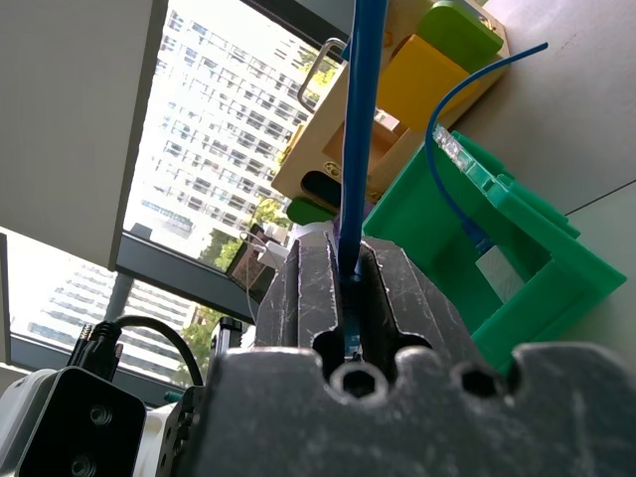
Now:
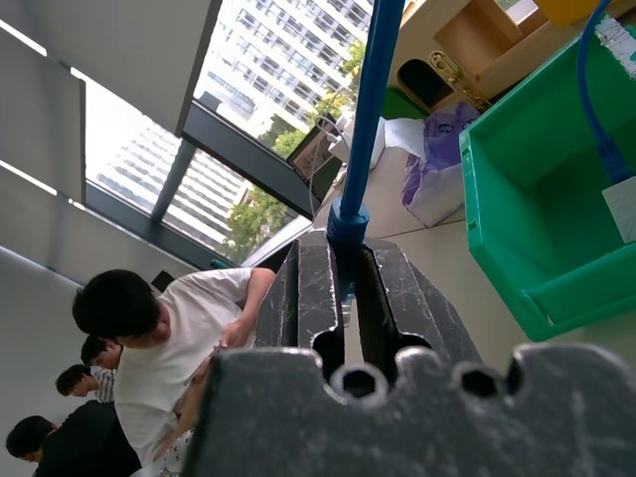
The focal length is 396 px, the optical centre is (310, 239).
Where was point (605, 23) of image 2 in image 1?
[438, 130]
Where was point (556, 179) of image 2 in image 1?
[448, 254]
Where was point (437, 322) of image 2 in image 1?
on the gripper
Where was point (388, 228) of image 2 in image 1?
hidden
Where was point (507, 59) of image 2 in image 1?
[387, 159]
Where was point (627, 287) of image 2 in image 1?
[510, 347]
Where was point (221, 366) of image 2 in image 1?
on the gripper
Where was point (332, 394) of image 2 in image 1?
on the gripper
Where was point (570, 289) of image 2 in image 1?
hidden
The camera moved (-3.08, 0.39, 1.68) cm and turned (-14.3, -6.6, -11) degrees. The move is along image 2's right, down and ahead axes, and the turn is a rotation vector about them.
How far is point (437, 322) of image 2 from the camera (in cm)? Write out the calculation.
In image 1: it moves with the camera, so can't triangulate
Depth by eye ≈ 6.8 cm
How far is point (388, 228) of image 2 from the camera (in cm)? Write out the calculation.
In image 1: hidden, so can't triangulate
Depth by eye ≈ 53.1 cm
